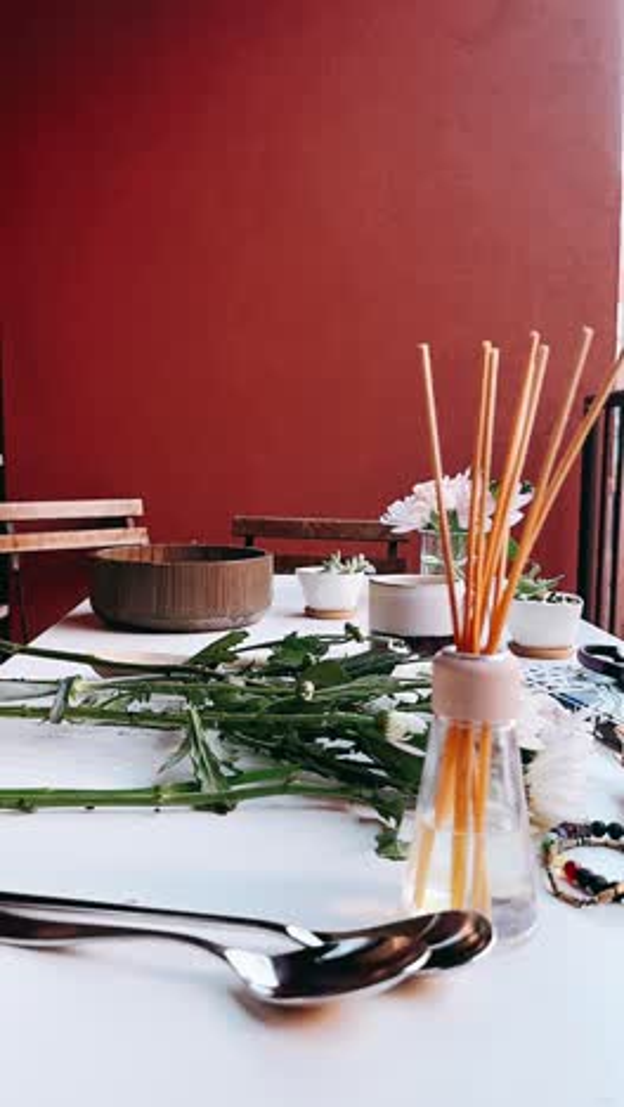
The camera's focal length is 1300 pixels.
Q: camera to the floral arrangement @ <452, 502> distance pls
(Unit: inches)
A: 48.0 inches.
Q: Between the floral arrangement @ <452, 502> and the small white ceramic bowl @ <412, 606>, what's the distance, in inches?
A: 5.2 inches.
